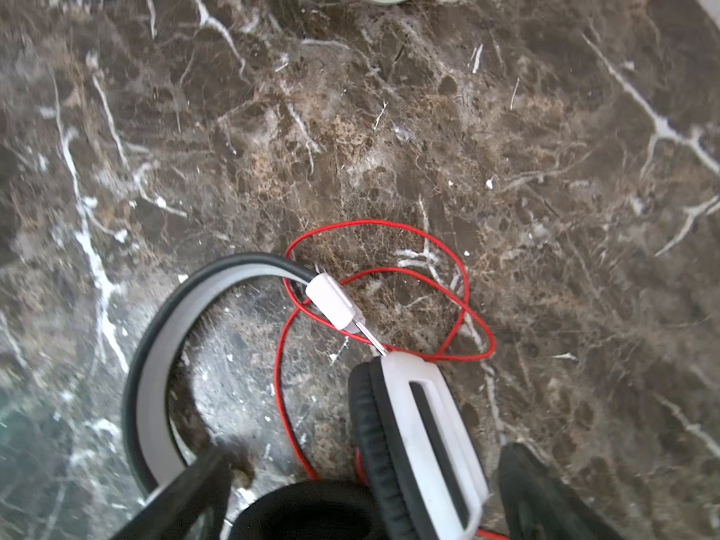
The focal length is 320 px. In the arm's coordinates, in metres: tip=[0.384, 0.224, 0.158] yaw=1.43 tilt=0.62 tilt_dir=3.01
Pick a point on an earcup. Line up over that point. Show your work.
Earcup: pixel (432, 442)
Going straight down, the gripper lands at: (362, 413)
Gap right in the picture ~ 0.032 m
Gap up in the picture ~ -0.012 m
Picture right, in the arm's axes = (cos(yaw), sin(yaw)) = (cos(1.43), sin(1.43)) = (0.140, 0.990)
Picture up, in the arm's axes = (-sin(yaw), cos(yaw)) = (-0.990, 0.140)
Move = gap right * picture right + gap up * picture up = 0.032 * (0.140, 0.990) + (-0.012) * (-0.990, 0.140) = (0.016, 0.030) m
Goal = tip + move = (0.384, 0.224) + (0.016, 0.030) = (0.400, 0.254) m
Distance to move = sqrt(0.016**2 + 0.030**2) = 0.034 m
Lined up before the move (within 0.02 m)? 0.034 >= 0.02, so no
